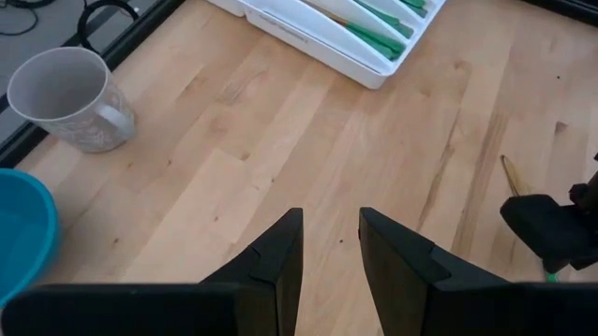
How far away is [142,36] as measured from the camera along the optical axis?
482 millimetres

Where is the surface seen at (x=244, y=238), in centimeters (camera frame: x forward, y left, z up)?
(36.5, 6.6, -8.4)

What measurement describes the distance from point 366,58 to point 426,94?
0.107 metres

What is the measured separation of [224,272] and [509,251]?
42.3 centimetres

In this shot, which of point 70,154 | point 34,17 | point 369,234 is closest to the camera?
point 369,234

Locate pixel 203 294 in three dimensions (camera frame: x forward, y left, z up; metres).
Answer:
(0.035, 0.011, -0.015)

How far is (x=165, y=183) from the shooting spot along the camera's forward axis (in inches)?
15.28

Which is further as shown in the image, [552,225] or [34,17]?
[34,17]

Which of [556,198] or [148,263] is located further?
[556,198]

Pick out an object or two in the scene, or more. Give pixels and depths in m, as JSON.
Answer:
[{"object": "table", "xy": [279, 139], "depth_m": 0.421}, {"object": "blue bowl", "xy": [19, 232], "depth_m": 0.345}, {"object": "speckled grey mug", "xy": [67, 98], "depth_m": 0.389}, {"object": "white divided tray", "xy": [318, 41], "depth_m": 0.444}]

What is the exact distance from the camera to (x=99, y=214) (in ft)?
1.212

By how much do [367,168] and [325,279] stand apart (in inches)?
6.10

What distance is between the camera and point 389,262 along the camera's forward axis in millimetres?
77

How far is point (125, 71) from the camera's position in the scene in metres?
0.456

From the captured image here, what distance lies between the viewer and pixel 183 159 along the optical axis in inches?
15.87

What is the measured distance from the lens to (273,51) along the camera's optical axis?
0.485 meters

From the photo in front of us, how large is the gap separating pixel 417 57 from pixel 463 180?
21.6 cm

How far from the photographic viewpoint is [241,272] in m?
0.062
